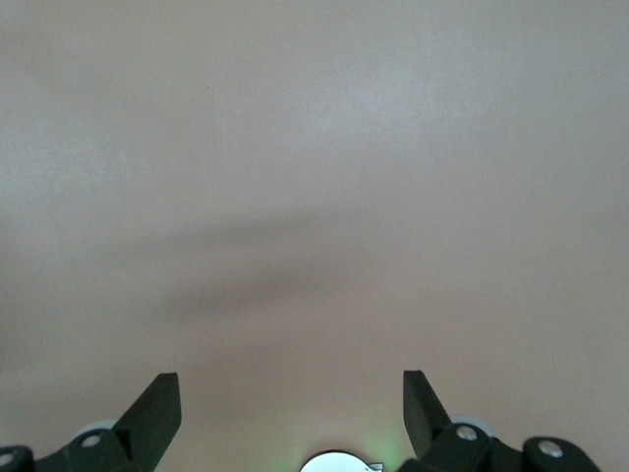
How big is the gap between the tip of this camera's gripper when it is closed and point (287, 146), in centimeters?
48.3

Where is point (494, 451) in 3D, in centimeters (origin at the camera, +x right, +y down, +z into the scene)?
(4.8, 5.7, 10.1)

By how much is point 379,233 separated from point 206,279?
0.987ft

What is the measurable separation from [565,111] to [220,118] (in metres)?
0.53

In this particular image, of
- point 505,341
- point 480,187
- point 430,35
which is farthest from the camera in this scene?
point 505,341

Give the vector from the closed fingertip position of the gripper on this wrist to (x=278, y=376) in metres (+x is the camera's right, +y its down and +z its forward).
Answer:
(-0.058, 0.188, 0.515)

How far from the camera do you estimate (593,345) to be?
2.162 ft

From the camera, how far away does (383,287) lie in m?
0.64

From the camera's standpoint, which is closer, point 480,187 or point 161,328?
point 480,187

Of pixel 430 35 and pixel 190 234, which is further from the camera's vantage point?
pixel 190 234

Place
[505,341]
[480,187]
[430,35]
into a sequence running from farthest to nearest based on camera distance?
[505,341] > [480,187] > [430,35]

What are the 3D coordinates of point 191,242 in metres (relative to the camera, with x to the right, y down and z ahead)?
(-0.210, 0.008, 0.633)

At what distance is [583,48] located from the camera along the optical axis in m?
0.56

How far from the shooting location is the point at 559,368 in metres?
0.67

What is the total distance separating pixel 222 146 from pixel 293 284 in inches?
9.99

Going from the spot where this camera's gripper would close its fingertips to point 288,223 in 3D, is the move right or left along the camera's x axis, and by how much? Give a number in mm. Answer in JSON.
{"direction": "left", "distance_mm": 36}

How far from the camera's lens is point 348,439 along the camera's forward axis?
70.6cm

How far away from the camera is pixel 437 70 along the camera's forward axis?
57.1 cm

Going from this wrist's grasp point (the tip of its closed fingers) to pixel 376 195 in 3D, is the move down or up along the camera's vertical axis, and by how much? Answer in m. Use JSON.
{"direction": "up", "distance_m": 0.128}

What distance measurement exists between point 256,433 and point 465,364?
40.3cm

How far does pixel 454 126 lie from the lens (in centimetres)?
58.9

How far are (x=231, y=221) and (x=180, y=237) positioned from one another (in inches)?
3.56

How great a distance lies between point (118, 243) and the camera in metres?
0.63

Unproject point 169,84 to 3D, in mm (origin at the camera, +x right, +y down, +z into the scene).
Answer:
(-227, -237, 583)

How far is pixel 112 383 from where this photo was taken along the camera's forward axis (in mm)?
681

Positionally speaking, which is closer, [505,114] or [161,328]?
[505,114]

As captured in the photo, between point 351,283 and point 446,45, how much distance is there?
397 mm
